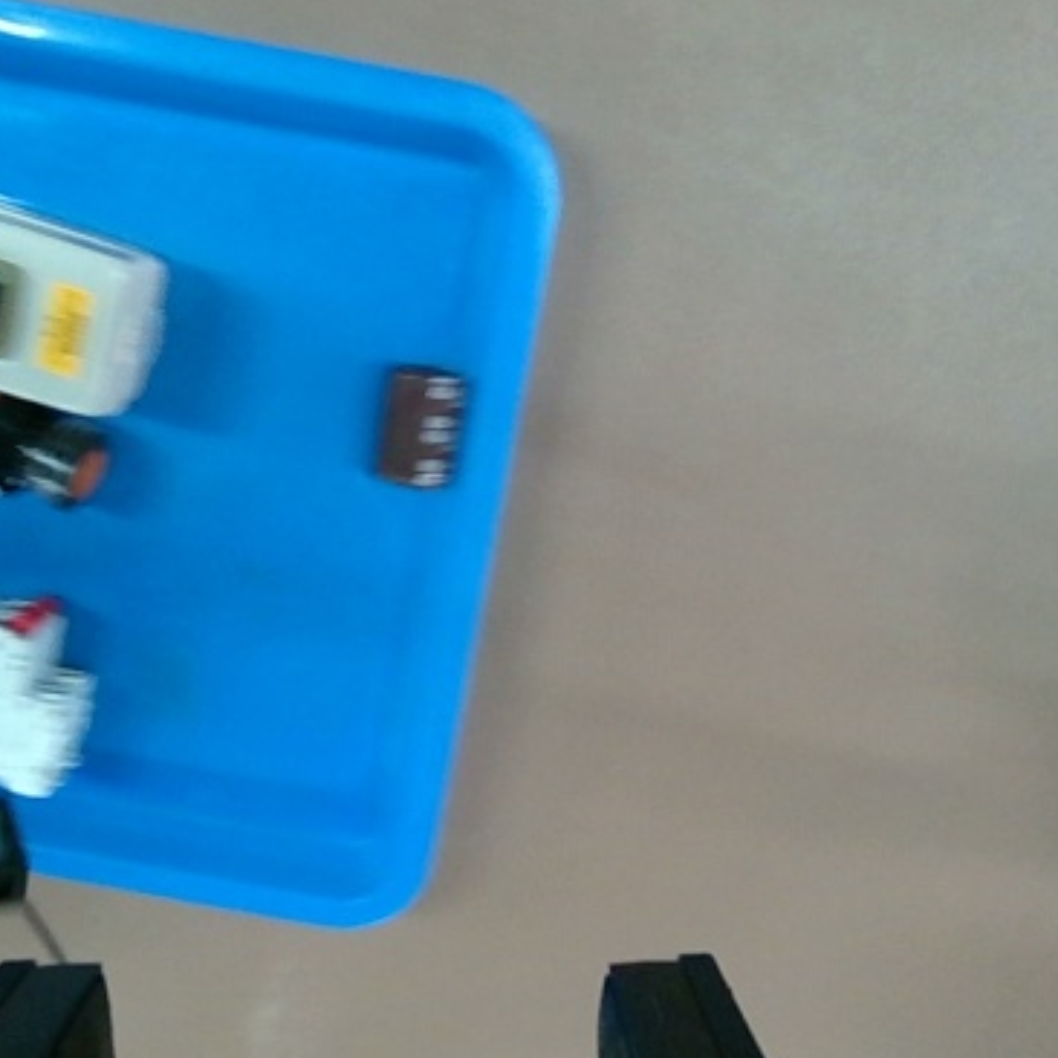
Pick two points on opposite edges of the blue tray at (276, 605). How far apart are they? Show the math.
Real size ≈ 33.0 cm
Edges: (43, 867), (196, 37)
Apparent size = √((196 - 43)² + (867 - 37)²) = 844 px
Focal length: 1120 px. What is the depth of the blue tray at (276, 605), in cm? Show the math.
Depth = focal length × real size / apparent size = 1120 × 33.0 / 844 = 43.8 cm
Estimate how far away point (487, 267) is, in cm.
40.7
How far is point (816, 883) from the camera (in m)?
0.49
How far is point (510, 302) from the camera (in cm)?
39.4
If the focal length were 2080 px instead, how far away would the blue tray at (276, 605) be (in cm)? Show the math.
Depth = focal length × real size / apparent size = 2080 × 33.0 / 844 = 81.3 cm
